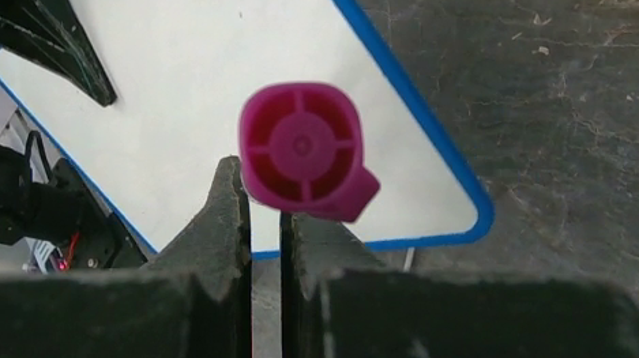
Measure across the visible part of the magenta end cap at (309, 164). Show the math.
Actual size ≈ 1.9 cm
Endpoints: (309, 83), (309, 214)
Size in pixels = 214 - 83 = 131 px
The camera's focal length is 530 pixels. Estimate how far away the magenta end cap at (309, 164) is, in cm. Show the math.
Distance from the camera = focal length · actual size / size in pixels = 530 · 1.9 / 131 = 7.7 cm
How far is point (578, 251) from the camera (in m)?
0.318
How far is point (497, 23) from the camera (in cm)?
40.3
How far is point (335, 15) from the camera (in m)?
0.193
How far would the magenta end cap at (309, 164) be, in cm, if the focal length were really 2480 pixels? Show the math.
Distance from the camera = focal length · actual size / size in pixels = 2480 · 1.9 / 131 = 36.0 cm
